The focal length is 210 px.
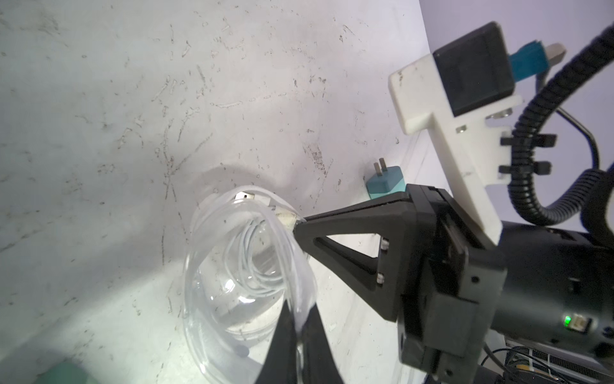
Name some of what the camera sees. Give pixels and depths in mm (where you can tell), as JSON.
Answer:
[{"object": "counter", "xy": [133, 133], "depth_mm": 127}, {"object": "clear case", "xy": [195, 266]}]

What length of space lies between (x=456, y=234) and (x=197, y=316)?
15.3 centimetres

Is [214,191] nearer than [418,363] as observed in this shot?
No

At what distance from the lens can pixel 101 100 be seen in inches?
4.70

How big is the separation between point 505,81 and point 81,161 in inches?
8.11

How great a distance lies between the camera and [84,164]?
0.114 metres

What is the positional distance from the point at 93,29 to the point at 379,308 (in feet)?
0.733

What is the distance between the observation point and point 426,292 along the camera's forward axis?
0.104m

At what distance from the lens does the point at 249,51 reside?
17.6cm

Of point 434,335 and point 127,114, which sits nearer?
point 434,335

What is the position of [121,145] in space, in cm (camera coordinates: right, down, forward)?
(-10.3, -2.4, 12.3)

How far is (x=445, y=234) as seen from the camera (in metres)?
0.110

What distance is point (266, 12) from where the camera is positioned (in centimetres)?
18.9

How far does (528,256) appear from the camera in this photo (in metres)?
0.104

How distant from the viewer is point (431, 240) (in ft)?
0.367

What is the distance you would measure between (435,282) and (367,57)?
0.268 m

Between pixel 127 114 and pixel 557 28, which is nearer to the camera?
pixel 127 114

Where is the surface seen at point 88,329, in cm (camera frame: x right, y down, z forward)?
(-10.9, 6.7, 11.0)
